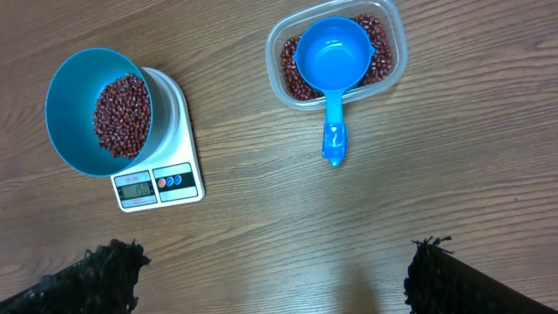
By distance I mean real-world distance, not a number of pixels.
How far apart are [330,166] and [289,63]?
15.3cm

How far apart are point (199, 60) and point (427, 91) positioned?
335 millimetres

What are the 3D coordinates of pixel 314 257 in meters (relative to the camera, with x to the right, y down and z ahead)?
(0.056, 0.151, 0.417)

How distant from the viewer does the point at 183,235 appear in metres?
0.461

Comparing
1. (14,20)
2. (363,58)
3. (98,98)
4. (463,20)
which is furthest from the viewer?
(14,20)

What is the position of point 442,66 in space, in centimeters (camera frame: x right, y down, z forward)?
(21.9, -11.7, 37.0)

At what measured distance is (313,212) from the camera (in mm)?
415

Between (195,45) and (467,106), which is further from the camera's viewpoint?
(195,45)

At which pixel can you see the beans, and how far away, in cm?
[123,115], 40.6 cm

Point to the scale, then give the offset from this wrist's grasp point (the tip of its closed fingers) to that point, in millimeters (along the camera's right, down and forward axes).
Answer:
[170, 178], offset (-165, 0, 346)

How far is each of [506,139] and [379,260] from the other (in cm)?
22.8

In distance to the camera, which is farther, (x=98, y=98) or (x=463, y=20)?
(x=98, y=98)

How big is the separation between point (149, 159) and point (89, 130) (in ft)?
0.322

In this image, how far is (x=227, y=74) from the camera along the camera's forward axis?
1.419 feet

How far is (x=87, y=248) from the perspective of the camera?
19.77 inches

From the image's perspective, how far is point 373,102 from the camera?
15.38 inches

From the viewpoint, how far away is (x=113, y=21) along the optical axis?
472 mm

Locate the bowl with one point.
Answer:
(70,104)

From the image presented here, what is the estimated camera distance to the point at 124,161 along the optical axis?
41.8 cm

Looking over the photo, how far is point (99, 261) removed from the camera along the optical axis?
0.250ft
